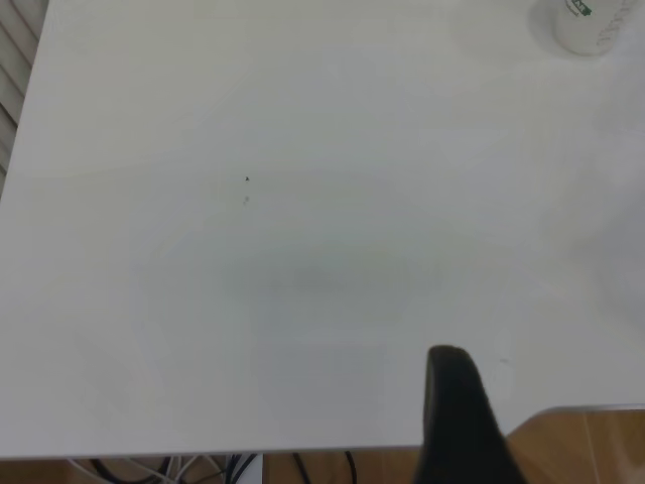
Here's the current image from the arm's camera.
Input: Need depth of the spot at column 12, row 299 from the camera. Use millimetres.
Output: Roughly 513 mm.
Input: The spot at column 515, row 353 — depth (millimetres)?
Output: Approximately 481 mm.
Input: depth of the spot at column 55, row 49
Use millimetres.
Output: Depth: 625 mm.
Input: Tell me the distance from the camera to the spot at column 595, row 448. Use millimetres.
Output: Close to 1055 mm.
